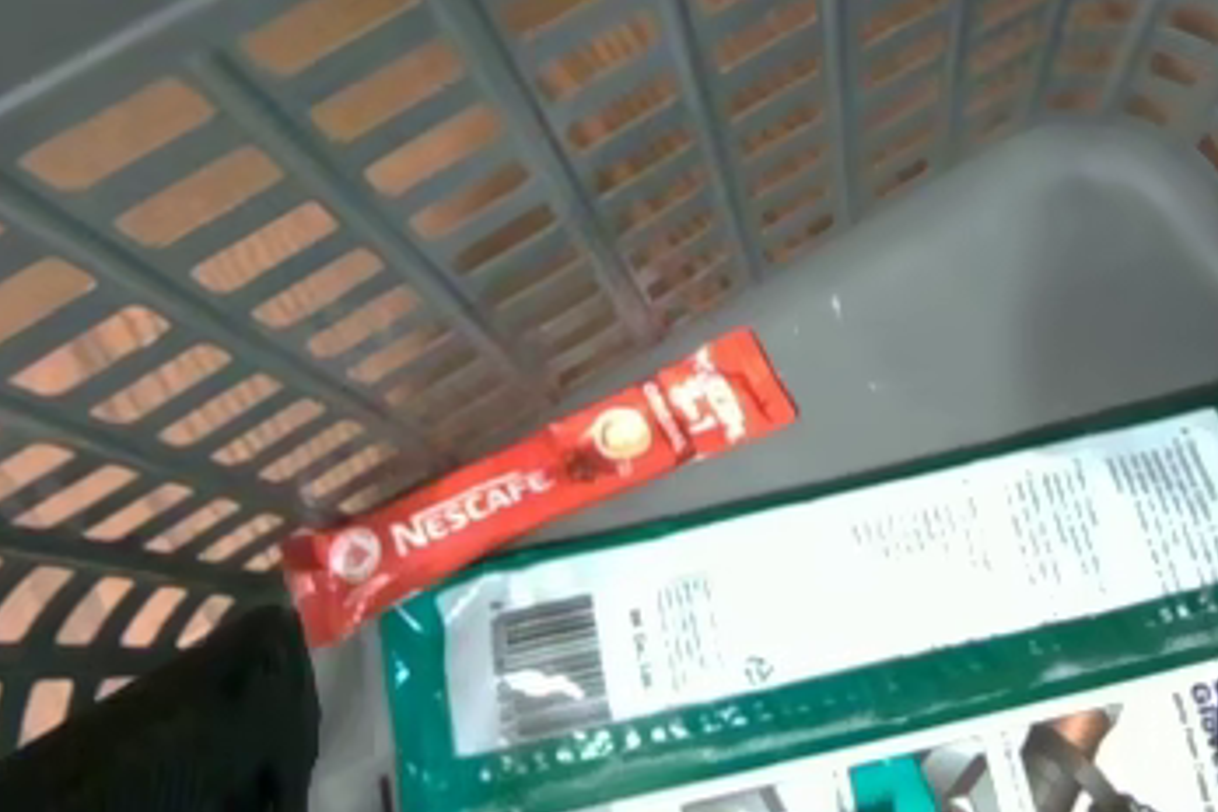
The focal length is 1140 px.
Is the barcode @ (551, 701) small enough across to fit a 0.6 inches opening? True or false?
False.

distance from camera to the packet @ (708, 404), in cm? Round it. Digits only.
36

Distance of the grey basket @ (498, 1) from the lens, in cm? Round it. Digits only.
20

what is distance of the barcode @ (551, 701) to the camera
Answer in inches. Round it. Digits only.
13

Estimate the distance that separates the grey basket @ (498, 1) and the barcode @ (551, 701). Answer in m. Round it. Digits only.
0.22

